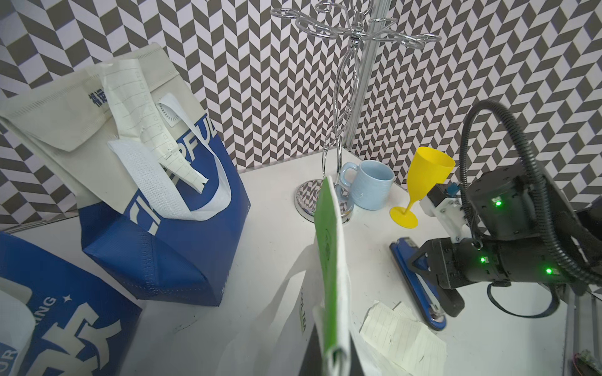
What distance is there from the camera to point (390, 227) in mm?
517

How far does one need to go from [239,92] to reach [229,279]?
0.376 meters

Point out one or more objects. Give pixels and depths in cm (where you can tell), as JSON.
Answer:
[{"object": "blue stapler", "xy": [420, 283]}, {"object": "receipt", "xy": [130, 97], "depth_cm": 20.0}]

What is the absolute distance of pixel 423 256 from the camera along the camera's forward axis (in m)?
0.359

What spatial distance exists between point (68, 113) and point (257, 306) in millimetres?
288

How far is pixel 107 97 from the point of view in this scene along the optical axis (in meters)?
0.181

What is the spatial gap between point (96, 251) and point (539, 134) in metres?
0.751

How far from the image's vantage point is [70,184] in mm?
162

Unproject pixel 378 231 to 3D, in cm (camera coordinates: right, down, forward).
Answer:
(14.0, 6.5, 49.9)

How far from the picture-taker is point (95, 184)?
6.61 inches

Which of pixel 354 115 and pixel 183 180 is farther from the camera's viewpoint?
pixel 354 115

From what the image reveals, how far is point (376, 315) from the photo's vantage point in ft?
1.143

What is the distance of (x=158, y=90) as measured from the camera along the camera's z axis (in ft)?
0.778

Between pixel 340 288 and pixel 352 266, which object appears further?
pixel 352 266

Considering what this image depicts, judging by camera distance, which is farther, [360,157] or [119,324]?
[360,157]

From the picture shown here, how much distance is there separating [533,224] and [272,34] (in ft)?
1.758

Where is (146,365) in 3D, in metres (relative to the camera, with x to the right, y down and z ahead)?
(-0.211, 0.185, 0.254)

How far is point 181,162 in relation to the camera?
0.254 m
